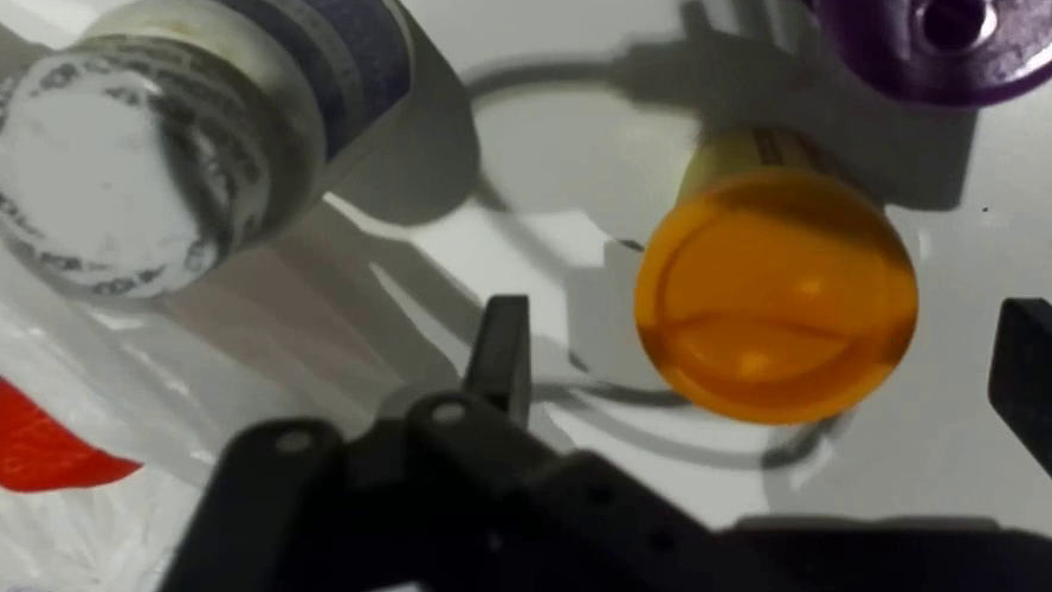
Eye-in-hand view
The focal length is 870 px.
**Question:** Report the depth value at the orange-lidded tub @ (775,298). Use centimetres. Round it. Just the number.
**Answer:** 16

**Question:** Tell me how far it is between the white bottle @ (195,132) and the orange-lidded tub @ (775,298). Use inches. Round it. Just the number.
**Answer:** 4

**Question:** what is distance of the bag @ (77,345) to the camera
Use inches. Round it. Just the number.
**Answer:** 7

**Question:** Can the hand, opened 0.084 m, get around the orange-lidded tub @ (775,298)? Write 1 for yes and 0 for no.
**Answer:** 1

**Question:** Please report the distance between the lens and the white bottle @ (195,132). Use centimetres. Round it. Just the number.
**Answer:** 13

